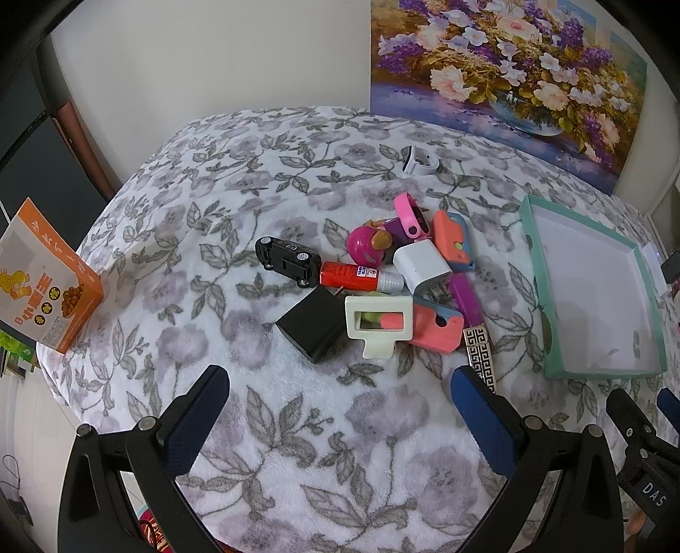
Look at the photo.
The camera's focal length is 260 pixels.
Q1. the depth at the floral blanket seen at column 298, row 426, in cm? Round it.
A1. 19

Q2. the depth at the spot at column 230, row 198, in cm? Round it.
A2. 32

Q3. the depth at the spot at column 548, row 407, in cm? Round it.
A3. 17

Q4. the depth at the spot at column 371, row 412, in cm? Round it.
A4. 19

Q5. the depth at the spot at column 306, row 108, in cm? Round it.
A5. 46

